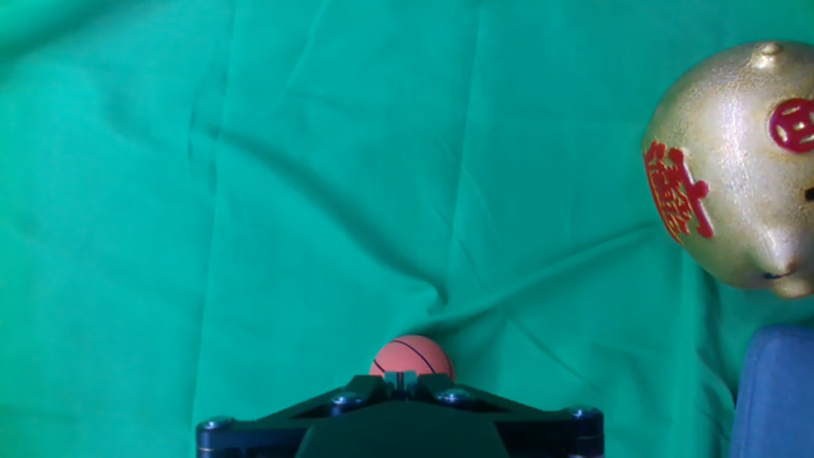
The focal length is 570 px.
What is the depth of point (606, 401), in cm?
42.4
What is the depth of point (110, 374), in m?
0.42
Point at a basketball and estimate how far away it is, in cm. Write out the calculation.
Position in the image: (411, 351)
Edges: (376, 354), (447, 358)
Span in pixels = sqrt((447 - 376)**2 + (358 - 354)**2) = 71 px
Physical span ~ 4.8 cm
Distance from the camera = focal length * physical span / span in pixels = 570 * 4.8 / 71 = 38.5 cm
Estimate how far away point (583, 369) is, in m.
0.42
